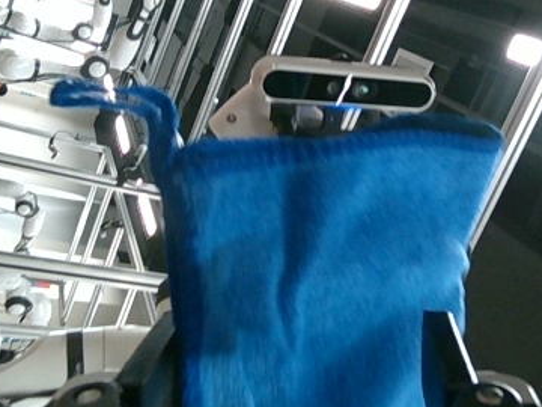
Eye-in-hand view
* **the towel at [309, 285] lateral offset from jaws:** Right: 0.2 cm
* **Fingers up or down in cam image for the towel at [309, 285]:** Up
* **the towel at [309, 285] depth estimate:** 14.6 cm
